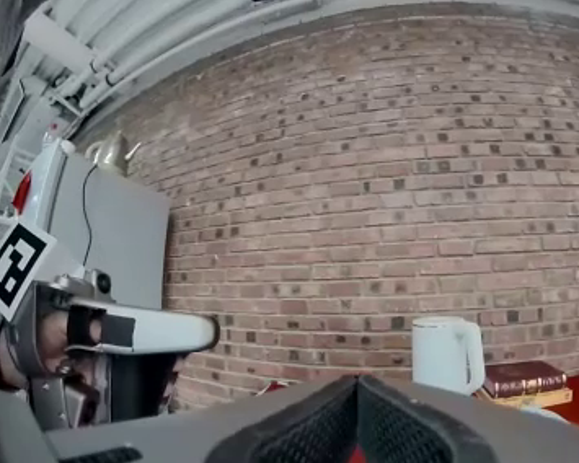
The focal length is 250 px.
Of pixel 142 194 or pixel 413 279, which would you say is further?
pixel 142 194

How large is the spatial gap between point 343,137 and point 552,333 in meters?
1.026

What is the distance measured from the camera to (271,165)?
1.028 m

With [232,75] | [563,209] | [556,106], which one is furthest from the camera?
[232,75]

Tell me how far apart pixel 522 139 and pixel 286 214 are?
937mm

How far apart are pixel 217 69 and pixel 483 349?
6.218 feet

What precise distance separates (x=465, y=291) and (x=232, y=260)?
0.863m

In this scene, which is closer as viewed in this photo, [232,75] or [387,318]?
[387,318]

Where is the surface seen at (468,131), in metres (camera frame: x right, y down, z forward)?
(0.623, -0.389, 0.712)

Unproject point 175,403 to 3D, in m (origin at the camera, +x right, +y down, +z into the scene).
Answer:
(-0.583, 0.779, 1.008)

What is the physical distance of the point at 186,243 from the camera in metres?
1.140

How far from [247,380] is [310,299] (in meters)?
0.419

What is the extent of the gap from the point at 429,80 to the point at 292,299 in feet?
3.350

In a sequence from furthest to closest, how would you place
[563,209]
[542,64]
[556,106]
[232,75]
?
[232,75], [542,64], [556,106], [563,209]

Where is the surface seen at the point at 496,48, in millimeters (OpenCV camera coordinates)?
(849, -875, 722)

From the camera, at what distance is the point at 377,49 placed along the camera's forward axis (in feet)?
3.159

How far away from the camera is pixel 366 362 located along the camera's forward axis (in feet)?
2.291

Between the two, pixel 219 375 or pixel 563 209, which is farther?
pixel 219 375

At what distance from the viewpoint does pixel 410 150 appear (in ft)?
2.598

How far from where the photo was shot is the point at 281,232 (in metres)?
0.935

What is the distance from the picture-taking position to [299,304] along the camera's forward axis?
842mm

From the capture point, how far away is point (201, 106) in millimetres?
1349

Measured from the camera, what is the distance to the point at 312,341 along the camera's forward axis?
792 mm
